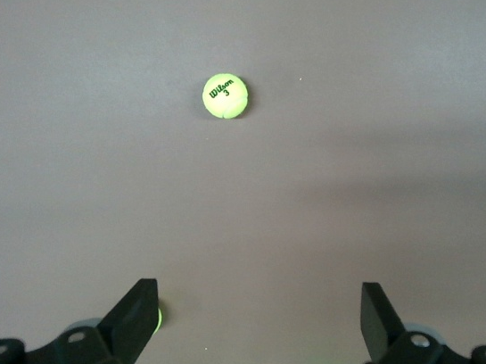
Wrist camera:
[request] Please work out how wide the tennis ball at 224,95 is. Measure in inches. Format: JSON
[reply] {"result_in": 2.6}
